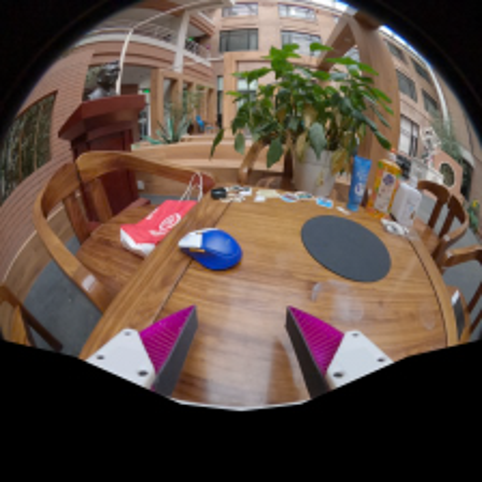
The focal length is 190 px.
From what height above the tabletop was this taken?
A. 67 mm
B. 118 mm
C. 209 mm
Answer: C. 209 mm
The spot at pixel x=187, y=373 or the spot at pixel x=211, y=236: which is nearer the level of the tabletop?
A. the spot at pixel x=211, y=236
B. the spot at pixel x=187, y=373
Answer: B. the spot at pixel x=187, y=373
